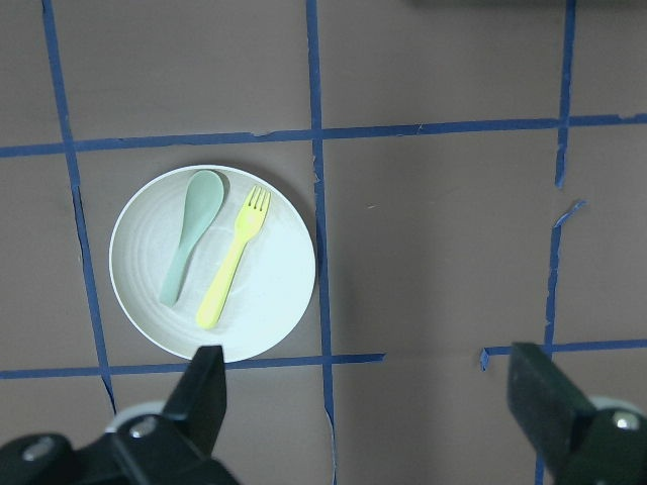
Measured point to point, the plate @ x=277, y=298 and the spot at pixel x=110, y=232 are 18.0 centimetres apart.
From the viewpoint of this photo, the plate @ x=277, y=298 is 48.8 centimetres away.
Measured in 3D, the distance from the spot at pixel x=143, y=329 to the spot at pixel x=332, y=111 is 28.9 centimetres.
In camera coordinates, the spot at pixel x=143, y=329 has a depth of 48.0 centimetres.
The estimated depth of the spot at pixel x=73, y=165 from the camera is 45.7 centimetres.
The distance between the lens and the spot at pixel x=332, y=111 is 45.0 centimetres.
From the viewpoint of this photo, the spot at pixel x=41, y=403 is 51.4 centimetres away.
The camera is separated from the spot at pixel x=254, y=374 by 51.2 centimetres.
